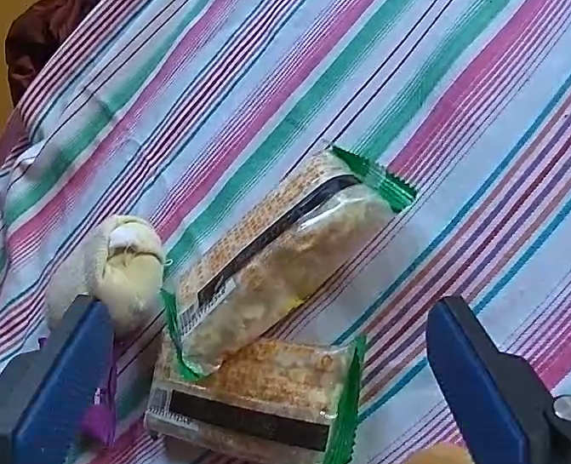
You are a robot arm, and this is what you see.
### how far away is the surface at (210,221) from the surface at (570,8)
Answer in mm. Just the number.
195

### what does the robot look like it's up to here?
picking up items from striped cloth

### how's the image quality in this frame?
slightly soft, evenly lit

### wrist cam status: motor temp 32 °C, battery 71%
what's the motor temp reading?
The motor temp is 32 °C.

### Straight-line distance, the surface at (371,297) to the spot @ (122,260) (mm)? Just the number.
121

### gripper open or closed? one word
open

